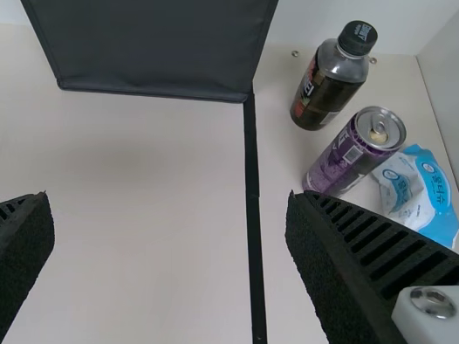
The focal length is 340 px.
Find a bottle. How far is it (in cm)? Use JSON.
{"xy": [332, 79], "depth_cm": 42.9}
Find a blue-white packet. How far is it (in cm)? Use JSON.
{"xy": [421, 196], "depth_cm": 41.5}
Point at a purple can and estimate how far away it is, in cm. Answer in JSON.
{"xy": [353, 153], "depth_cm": 36.5}
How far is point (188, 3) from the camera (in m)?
0.401
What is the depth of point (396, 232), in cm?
8.2
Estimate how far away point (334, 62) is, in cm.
42.1
